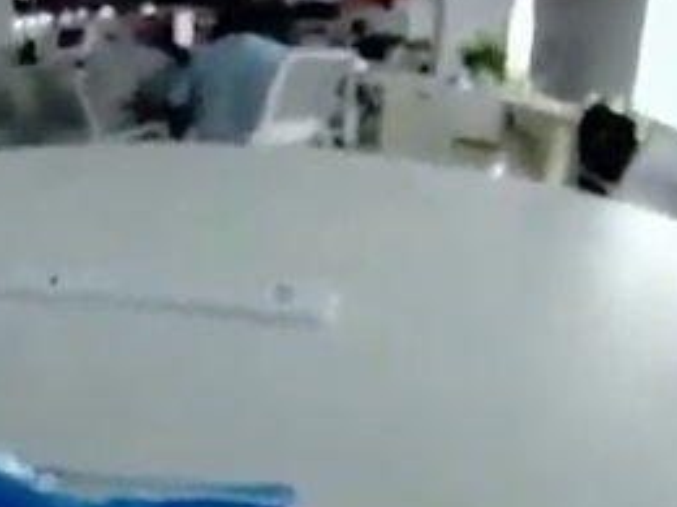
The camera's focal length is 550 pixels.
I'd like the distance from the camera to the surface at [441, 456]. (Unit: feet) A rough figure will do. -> 1 foot
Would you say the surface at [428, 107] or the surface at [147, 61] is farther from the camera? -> the surface at [428, 107]
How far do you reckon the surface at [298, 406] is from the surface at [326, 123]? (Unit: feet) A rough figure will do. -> 7 feet
